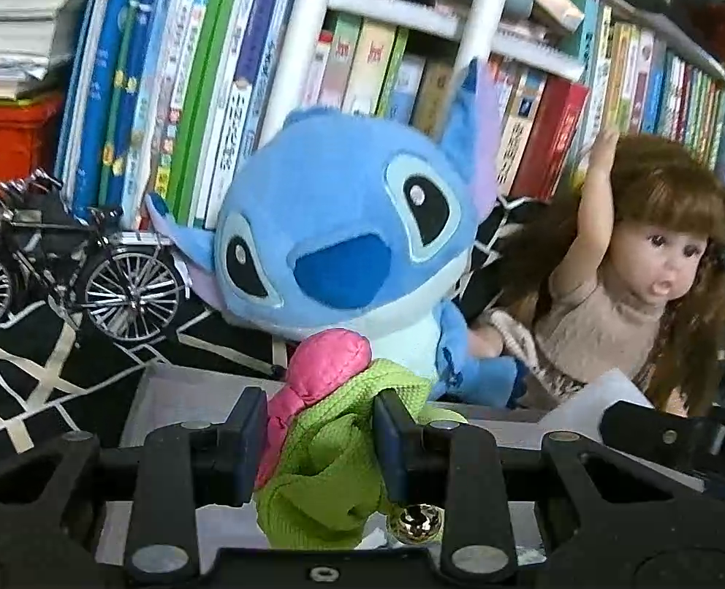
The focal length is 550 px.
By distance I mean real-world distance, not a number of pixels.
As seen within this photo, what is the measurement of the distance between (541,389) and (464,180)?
16.0 centimetres

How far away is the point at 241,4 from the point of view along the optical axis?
304 mm

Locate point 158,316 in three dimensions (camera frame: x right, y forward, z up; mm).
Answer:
(-132, 336, -15)

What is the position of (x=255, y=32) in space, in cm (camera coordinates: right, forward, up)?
(-6.7, 31.9, 16.9)

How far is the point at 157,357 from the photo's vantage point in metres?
0.328

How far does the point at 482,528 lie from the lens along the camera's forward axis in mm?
69

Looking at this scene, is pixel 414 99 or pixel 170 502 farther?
pixel 414 99

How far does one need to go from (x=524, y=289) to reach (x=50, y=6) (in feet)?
1.213

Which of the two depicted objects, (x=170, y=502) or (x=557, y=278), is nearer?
(x=170, y=502)

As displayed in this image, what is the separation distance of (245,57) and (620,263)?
0.924 ft

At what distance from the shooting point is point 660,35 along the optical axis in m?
0.404

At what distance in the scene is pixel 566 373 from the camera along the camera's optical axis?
0.377m

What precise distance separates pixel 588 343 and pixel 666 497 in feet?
1.019

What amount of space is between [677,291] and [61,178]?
1.376 ft

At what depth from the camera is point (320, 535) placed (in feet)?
0.449

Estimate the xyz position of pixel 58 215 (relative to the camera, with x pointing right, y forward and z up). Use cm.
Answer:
(-18.5, 29.4, 4.7)

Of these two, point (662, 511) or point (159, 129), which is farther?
point (159, 129)

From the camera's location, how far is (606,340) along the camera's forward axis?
1.176 feet

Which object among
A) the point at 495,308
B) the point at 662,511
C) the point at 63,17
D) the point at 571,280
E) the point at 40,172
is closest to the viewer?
the point at 662,511

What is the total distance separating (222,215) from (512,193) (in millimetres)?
244

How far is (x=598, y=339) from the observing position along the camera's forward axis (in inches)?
14.16

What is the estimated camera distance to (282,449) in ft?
0.443

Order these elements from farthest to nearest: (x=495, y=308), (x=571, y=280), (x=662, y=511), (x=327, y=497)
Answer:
1. (x=495, y=308)
2. (x=571, y=280)
3. (x=327, y=497)
4. (x=662, y=511)
